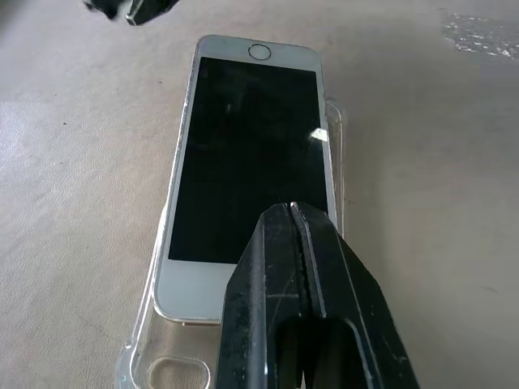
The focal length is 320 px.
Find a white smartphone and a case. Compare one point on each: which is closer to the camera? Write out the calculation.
White smartphone: pixel (253, 147), depth ≈ 11.8 cm
Case: pixel (165, 354), depth ≈ 9.3 cm
Depths: 9.3 < 11.8
Closer to the camera: case
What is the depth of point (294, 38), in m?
0.174
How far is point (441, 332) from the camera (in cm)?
9.7
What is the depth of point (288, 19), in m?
0.183
